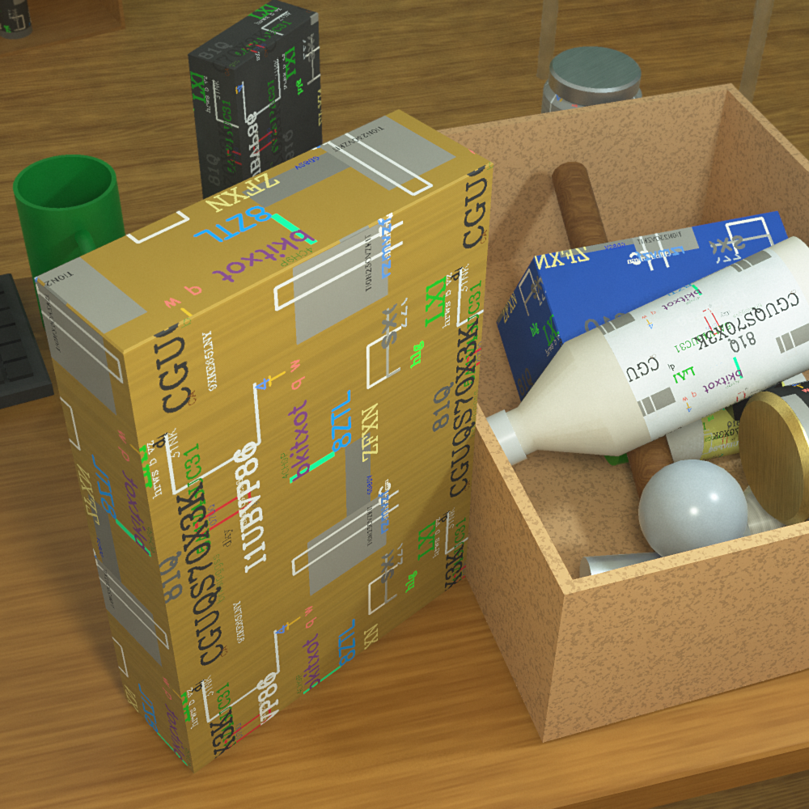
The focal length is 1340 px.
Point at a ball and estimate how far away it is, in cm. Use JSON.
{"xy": [692, 507], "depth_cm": 68.4}
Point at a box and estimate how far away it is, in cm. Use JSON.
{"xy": [277, 421], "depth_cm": 57.5}
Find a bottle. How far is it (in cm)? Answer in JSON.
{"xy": [669, 361], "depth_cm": 69.9}
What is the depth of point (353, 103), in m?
2.488
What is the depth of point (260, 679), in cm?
67.6
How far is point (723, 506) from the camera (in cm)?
68.5
